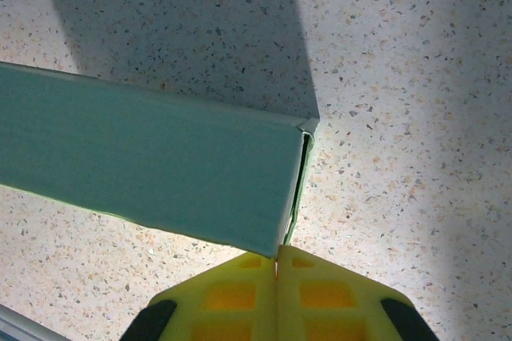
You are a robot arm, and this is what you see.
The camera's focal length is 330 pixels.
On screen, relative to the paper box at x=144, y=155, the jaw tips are lower.
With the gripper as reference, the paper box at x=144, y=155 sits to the left.
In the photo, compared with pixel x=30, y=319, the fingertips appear higher.
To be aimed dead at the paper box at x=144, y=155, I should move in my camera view up.
